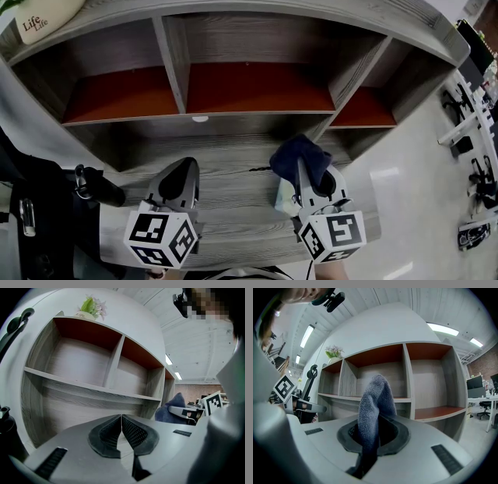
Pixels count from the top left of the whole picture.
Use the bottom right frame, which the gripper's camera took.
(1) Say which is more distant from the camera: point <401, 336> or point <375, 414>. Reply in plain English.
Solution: Looks like point <401, 336>.
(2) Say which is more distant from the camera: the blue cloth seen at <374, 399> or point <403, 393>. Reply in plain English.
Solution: Looks like point <403, 393>.
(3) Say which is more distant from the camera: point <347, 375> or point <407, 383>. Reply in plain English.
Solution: Looks like point <347, 375>.
